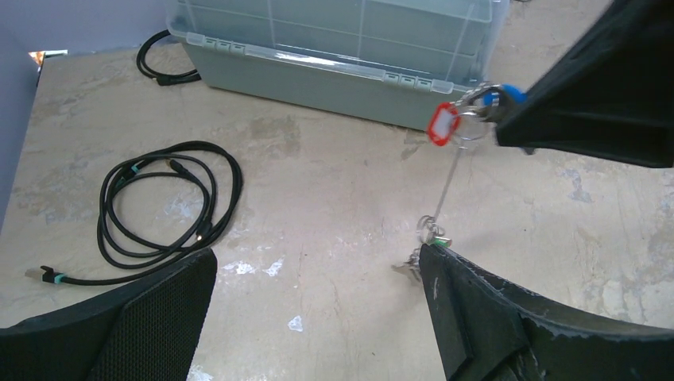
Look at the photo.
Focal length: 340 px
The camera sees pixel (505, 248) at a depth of 43.0 cm.
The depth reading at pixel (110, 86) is 55.3 cm.
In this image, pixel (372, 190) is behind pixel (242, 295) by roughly 7.3 cm.
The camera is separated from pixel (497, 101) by 19.0 cm.
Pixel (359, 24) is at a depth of 38.4 cm.
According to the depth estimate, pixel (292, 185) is 46.7 cm from the camera.
